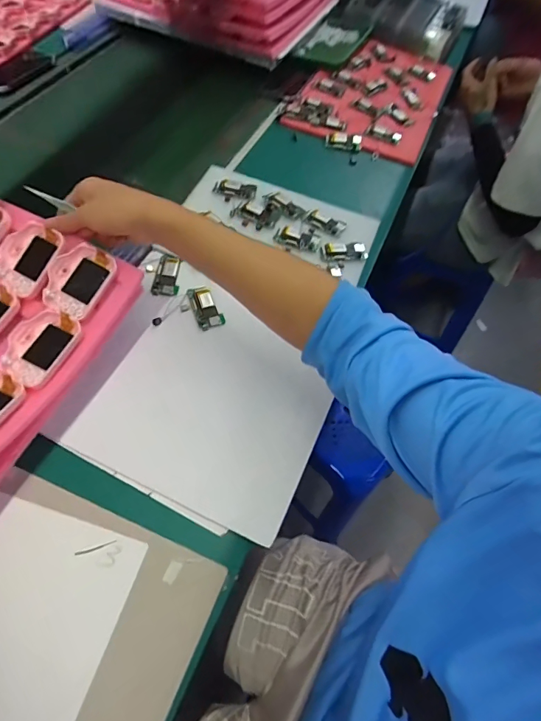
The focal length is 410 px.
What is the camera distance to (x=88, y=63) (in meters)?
0.903

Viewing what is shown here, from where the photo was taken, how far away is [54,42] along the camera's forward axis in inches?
35.81

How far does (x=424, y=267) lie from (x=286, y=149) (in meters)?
0.525

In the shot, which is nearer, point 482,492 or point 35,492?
point 482,492

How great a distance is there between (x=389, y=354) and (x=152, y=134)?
743 mm

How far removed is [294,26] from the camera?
850mm

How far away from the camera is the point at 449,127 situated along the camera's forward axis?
1406 mm

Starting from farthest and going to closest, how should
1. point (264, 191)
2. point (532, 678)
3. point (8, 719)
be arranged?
point (264, 191) → point (8, 719) → point (532, 678)

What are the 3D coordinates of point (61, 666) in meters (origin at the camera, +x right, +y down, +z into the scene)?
(-0.200, 0.293, 0.394)

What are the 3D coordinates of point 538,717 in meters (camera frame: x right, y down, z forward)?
(0.127, 0.169, 0.195)

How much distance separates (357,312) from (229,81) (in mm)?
820

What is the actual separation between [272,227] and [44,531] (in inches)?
20.52

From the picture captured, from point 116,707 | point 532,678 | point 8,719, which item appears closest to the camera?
point 532,678

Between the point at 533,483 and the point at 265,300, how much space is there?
11.55 inches

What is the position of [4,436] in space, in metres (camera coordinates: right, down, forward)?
(-0.257, 0.073, 0.397)

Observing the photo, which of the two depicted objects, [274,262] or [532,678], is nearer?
[532,678]

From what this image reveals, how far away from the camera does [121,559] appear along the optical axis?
435 millimetres

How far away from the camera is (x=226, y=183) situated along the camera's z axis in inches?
28.02

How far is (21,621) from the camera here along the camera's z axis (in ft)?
1.327

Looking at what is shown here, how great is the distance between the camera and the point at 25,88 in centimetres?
83.1

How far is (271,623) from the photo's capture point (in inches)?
20.81

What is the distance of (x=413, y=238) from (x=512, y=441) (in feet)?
3.011

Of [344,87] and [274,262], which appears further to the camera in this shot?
[344,87]
